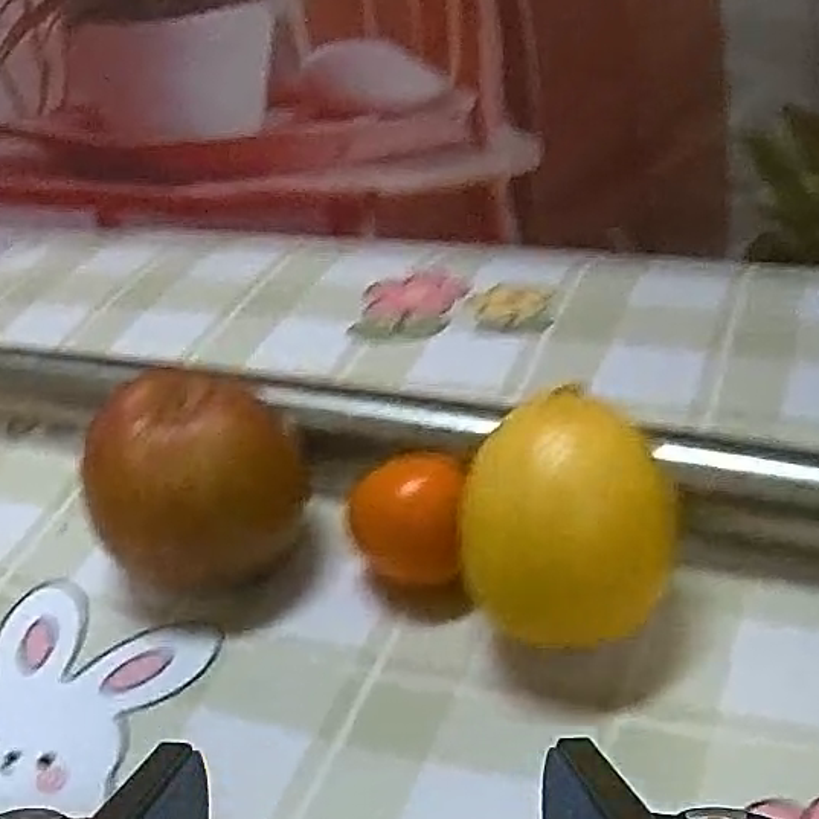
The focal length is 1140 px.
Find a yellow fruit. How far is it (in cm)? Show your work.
Pixel: (566, 502)
Endpoints: (569, 388), (569, 647)
Apparent size = 647 - 388 = 259 px
Physical size ≈ 6.6 cm
Depth = focal length × physical size / apparent size = 1140 × 6.6 / 259 = 29.1 cm
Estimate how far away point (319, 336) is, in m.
0.45
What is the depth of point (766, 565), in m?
0.31
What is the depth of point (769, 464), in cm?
30.0
